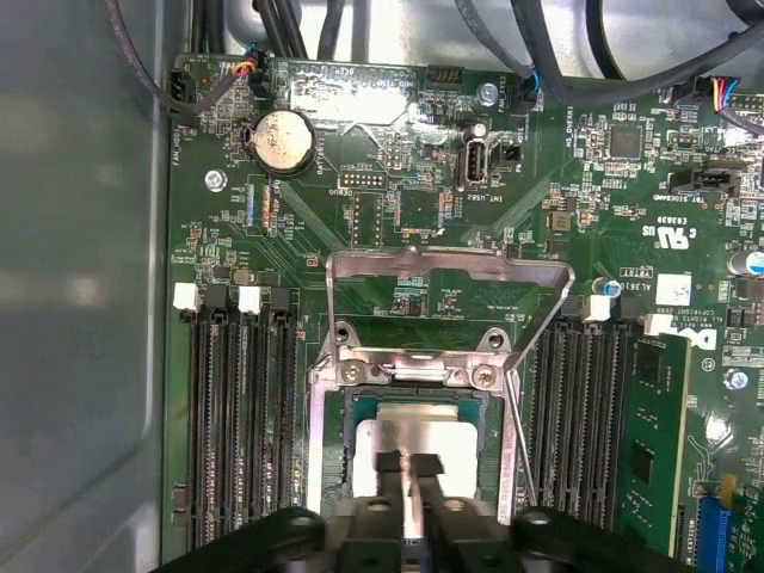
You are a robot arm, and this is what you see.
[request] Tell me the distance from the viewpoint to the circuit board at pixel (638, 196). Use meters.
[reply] About 0.173 m
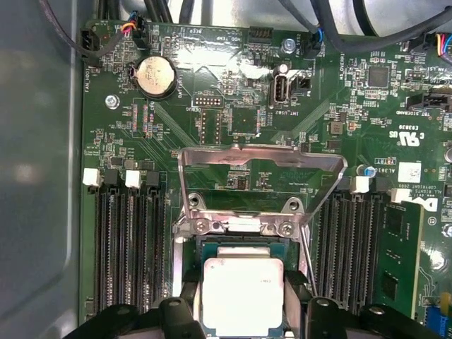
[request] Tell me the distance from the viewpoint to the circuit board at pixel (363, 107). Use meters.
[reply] About 0.158 m
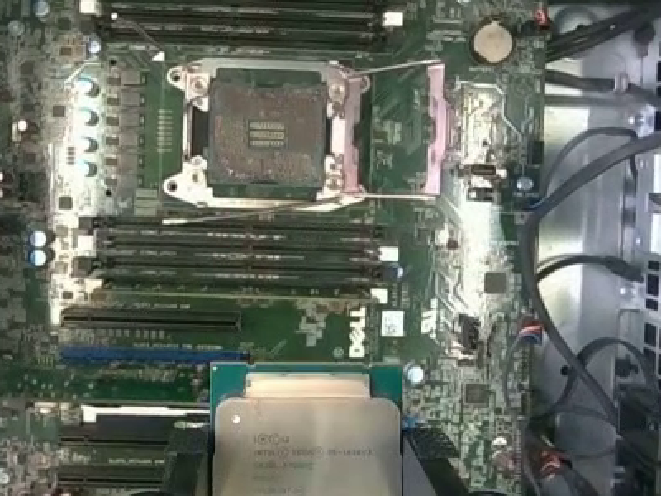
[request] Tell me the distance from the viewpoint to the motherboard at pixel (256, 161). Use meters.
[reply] About 0.334 m
